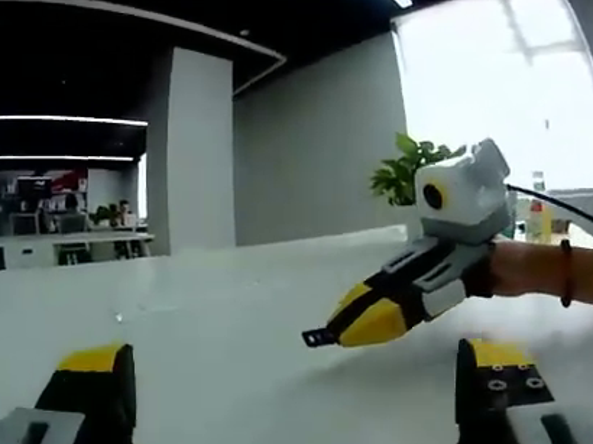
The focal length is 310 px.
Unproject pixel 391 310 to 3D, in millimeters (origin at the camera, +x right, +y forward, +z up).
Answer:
(66, 201, -62)

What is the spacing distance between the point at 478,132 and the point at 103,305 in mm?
2436

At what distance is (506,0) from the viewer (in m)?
1.551

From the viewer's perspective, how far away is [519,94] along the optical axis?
5.516 feet

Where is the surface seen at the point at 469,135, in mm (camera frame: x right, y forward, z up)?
(1336, 2018, 644)

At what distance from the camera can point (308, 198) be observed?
3.151 m

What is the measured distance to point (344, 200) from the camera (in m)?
2.838

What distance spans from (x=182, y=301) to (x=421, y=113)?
8.037 ft

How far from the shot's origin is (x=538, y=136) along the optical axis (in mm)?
1615

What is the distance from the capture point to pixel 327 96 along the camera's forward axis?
2910 millimetres

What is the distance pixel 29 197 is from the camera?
371.3 centimetres

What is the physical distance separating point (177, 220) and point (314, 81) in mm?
1995

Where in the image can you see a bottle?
(538,219)

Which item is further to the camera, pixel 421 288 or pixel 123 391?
pixel 421 288

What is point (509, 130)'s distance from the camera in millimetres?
1779

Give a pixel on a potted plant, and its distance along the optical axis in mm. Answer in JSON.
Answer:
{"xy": [405, 168], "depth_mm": 936}

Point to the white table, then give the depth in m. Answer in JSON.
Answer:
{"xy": [216, 317], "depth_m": 0.358}

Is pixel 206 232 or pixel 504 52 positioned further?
pixel 206 232

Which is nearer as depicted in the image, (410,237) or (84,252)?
(410,237)

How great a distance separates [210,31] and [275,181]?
5.940 feet
